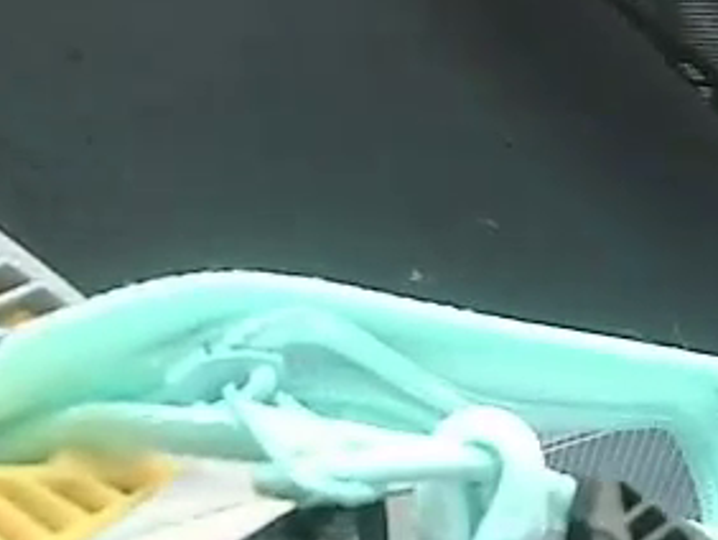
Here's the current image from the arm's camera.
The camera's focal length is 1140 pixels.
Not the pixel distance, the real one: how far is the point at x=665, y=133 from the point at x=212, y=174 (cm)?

18.8 cm

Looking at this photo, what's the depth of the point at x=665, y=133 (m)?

0.468 m

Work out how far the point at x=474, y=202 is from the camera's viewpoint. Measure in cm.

42.3 cm

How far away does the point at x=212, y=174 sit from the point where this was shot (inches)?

15.8 in

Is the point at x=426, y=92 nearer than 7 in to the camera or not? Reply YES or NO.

NO

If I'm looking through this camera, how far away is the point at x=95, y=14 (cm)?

42.9 cm

